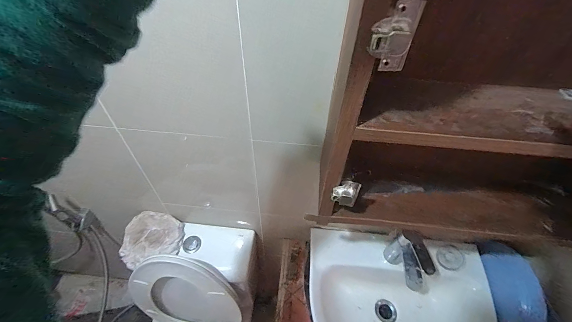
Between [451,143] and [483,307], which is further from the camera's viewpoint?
[483,307]

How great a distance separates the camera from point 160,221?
0.808 meters

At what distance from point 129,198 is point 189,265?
0.402m

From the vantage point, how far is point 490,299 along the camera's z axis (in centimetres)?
66.2

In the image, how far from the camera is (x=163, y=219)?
0.813m

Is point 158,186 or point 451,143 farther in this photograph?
point 158,186

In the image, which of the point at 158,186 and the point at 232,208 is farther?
the point at 232,208

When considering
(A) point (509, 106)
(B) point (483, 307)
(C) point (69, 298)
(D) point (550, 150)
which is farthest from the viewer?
(C) point (69, 298)

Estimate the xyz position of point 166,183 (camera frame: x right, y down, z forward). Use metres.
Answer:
(-0.372, 0.071, 0.809)

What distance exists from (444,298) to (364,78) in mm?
740

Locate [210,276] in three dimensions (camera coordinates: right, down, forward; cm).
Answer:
(-21.6, 33.0, 74.6)

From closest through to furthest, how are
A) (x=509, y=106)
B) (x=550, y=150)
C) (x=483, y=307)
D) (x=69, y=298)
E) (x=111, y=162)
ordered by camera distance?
1. (x=550, y=150)
2. (x=509, y=106)
3. (x=483, y=307)
4. (x=111, y=162)
5. (x=69, y=298)

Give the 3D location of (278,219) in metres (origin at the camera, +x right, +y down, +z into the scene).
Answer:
(-0.026, 0.192, 0.856)

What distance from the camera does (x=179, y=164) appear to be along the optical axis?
82.5 centimetres

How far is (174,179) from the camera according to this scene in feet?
2.701

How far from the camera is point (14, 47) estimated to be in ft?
0.420

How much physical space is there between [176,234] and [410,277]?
643 millimetres

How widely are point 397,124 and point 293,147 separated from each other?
0.305m

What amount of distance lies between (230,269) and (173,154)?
1.270 ft

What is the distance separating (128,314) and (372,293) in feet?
3.291

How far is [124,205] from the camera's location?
3.096ft

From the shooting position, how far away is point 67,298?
42.57 inches

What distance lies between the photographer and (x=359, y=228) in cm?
77.6
